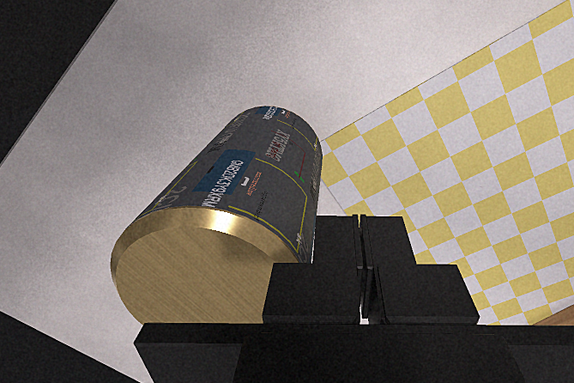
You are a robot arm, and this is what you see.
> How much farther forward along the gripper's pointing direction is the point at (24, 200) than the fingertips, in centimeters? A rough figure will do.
roughly 10 cm
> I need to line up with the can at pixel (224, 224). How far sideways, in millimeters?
left 41 mm
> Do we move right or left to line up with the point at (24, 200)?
left
